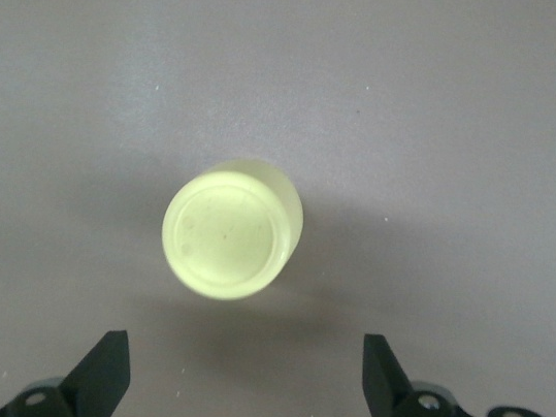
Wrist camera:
<question>The yellow cup at column 233, row 229 — depth?
A) 0.166 m
B) 0.087 m</question>
<answer>A</answer>
<question>Distance, the yellow cup at column 233, row 229 to point column 32, row 374?
A) 0.195 m
B) 0.099 m
C) 0.385 m</question>
<answer>A</answer>
<question>Point column 226, row 212 and point column 80, row 129: which one is nearer to the camera?
A) point column 226, row 212
B) point column 80, row 129</question>
<answer>A</answer>
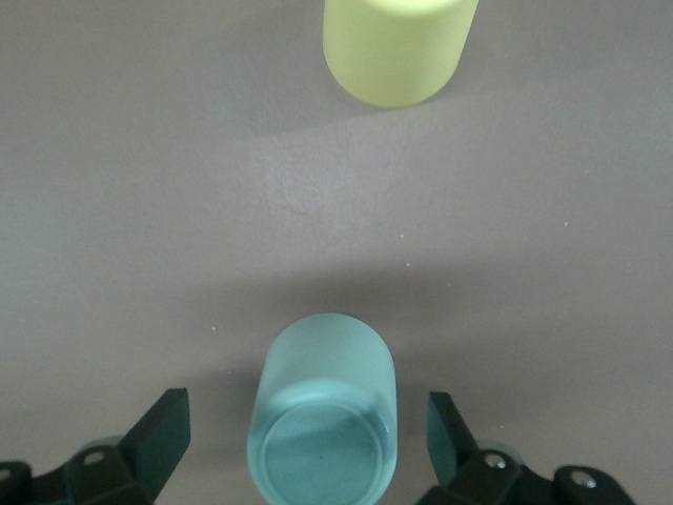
<question>The green cup at column 324, row 416 — depth?
A) 0.144 m
B) 0.292 m</question>
<answer>A</answer>
<question>Distance, the green cup at column 324, row 416 to point column 473, row 280?
A) 0.026 m
B) 0.120 m
C) 0.056 m</question>
<answer>B</answer>
<question>Point column 298, row 304 and point column 371, row 350: which one is nearer to the camera?
A) point column 298, row 304
B) point column 371, row 350</question>
<answer>B</answer>
